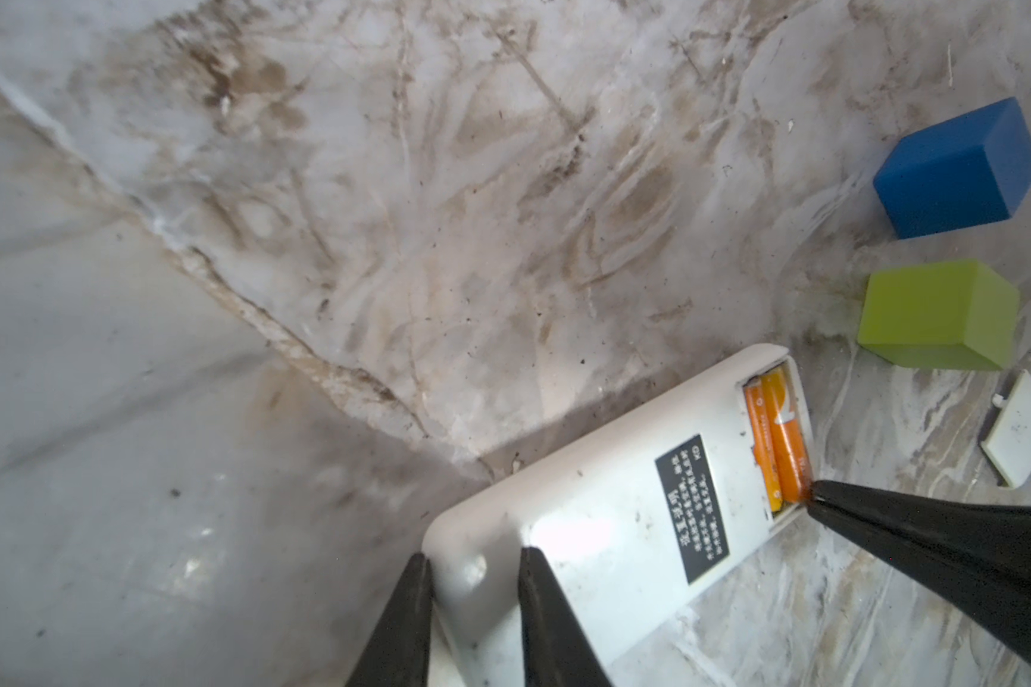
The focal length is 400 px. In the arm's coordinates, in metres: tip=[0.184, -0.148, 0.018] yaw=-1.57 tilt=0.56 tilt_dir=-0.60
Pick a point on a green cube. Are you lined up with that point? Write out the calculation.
Green cube: pixel (940, 311)
Going straight down, the gripper lands at: (470, 580)
Gap right in the picture ≈ 0.173 m
Gap up in the picture ≈ 0.062 m
Picture right, in the arm's axes = (cos(yaw), sin(yaw)) = (cos(-1.57), sin(-1.57)) = (0.001, -1.000)
Picture up, in the arm's axes = (-sin(yaw), cos(yaw)) = (1.000, 0.001)
Move = gap right * picture right + gap up * picture up = 0.173 * (0.001, -1.000) + 0.062 * (1.000, 0.001) = (0.062, -0.173) m
Target = tip + move = (0.184, -0.148) + (0.062, -0.173) = (0.246, -0.321) m
Length of the move = sqrt(0.062^2 + (-0.173)^2) = 0.184 m
Lined up (within 0.02 m)? 0.184 >= 0.02, so no
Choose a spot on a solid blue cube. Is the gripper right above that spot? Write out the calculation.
Solid blue cube: pixel (943, 184)
Going straight down, the gripper lands at: (470, 580)
Gap right in the picture ≈ 0.184 m
Gap up in the picture ≈ 0.106 m
Picture right, in the arm's axes = (cos(yaw), sin(yaw)) = (cos(-1.57), sin(-1.57)) = (0.001, -1.000)
Picture up, in the arm's axes = (-sin(yaw), cos(yaw)) = (1.000, 0.001)
Move = gap right * picture right + gap up * picture up = 0.184 * (0.001, -1.000) + 0.106 * (1.000, 0.001) = (0.106, -0.184) m
Target = tip + move = (0.184, -0.148) + (0.106, -0.184) = (0.290, -0.332) m
Length of the move = sqrt(0.106^2 + (-0.184)^2) = 0.212 m
Lined up (within 0.02 m)? 0.212 >= 0.02, so no
